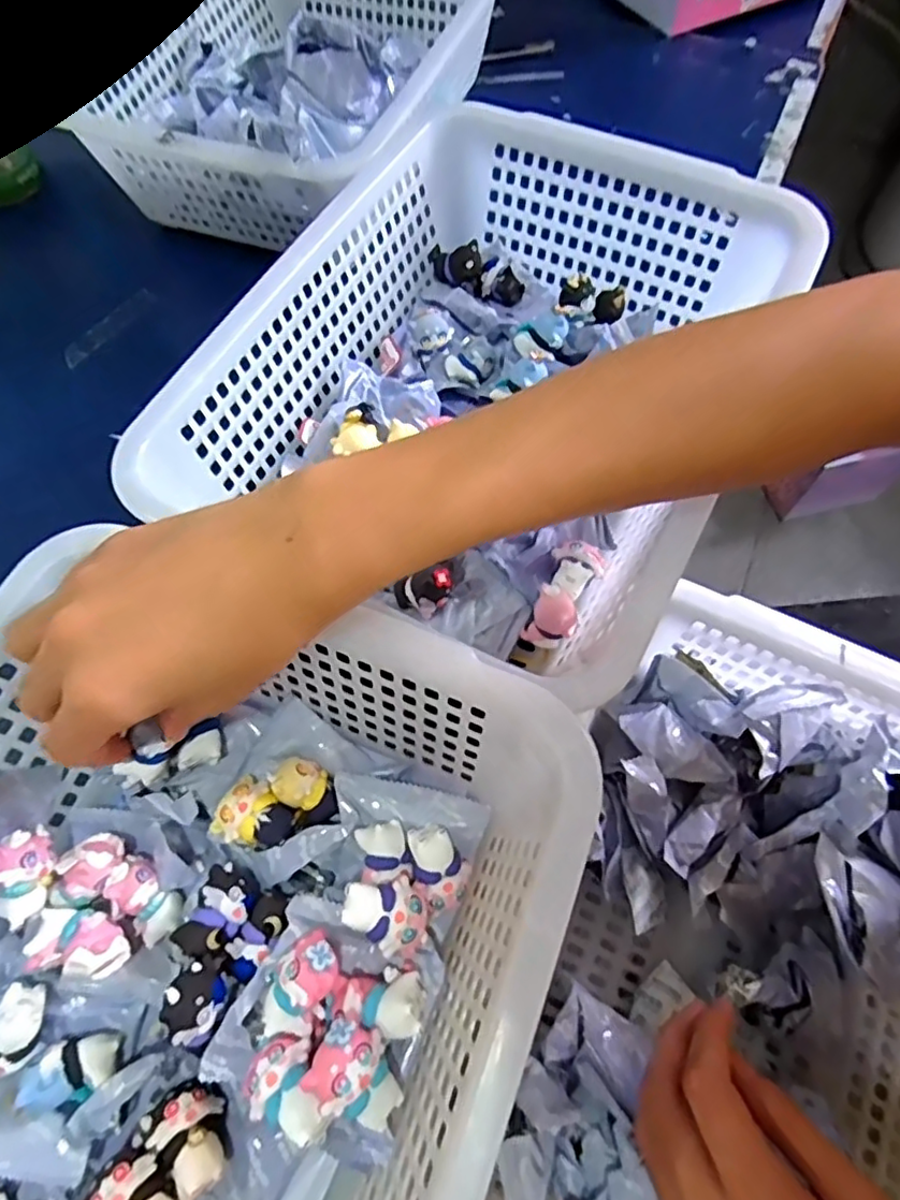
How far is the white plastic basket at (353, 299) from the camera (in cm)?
38.4
